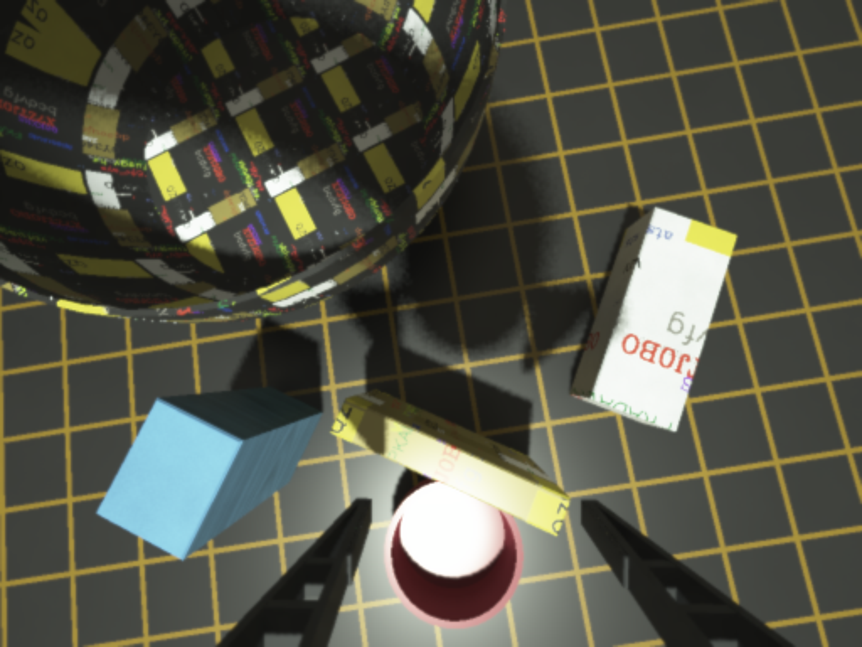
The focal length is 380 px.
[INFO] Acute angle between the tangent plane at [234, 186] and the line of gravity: 90°
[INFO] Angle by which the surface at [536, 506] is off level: 0°
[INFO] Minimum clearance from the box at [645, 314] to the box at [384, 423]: 4.2 centimeters
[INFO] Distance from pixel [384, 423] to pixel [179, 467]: 7.2 centimeters
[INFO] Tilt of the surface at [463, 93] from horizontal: 68°
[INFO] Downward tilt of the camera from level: 83°
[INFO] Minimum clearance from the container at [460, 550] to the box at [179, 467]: 6.1 centimeters
